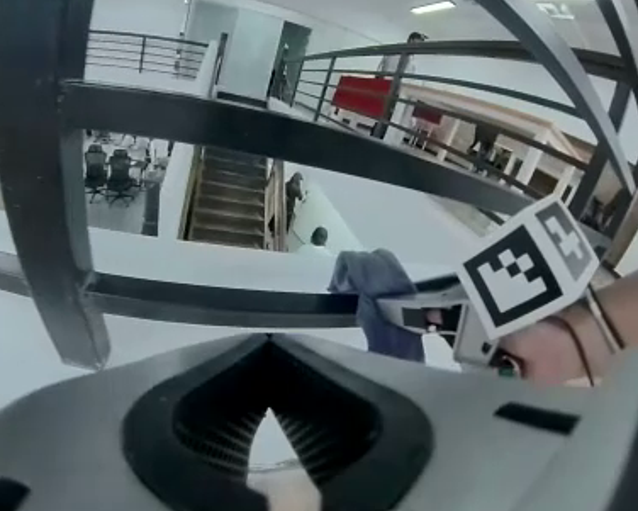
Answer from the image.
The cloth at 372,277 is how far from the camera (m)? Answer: Looks like 0.295 metres.
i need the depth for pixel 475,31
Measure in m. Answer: Pixel 475,31 sits about 3.919 metres away.
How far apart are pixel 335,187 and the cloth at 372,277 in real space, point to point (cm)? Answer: approx 197.4 centimetres
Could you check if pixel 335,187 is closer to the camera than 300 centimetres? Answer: Yes.
